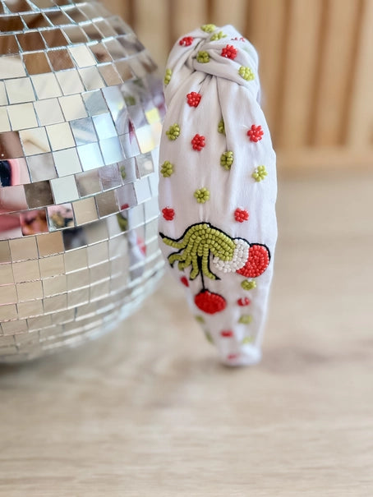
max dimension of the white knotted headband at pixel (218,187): 5.8 inches
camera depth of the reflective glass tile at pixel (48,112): 14.5 inches
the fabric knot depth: 15.0 inches
